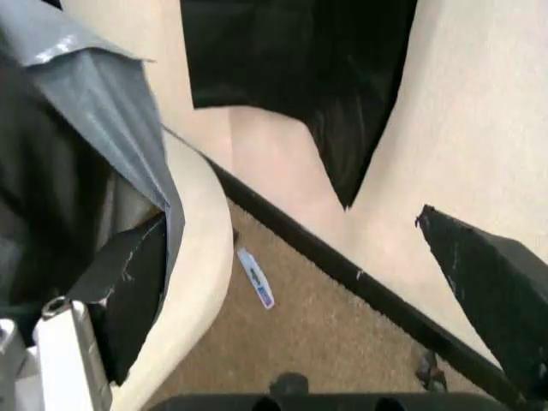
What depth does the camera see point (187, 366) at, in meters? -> approximately 0.438 meters
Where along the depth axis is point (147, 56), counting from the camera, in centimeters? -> approximately 55.5 centimeters
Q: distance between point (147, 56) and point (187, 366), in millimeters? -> approximately 447 millimeters
